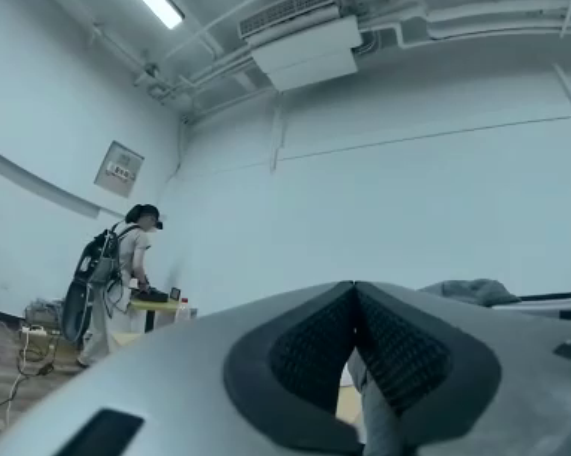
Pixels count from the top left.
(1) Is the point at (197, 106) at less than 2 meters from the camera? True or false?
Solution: False
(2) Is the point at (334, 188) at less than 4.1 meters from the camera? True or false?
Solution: True
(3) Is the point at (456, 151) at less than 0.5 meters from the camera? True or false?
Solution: False
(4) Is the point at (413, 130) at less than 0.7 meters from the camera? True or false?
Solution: False
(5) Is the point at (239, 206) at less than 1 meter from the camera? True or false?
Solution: False
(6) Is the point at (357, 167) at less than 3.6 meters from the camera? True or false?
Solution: True
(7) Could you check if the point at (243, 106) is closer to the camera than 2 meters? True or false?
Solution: False
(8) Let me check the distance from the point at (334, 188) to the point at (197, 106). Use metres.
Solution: Looks like 2.57 meters.
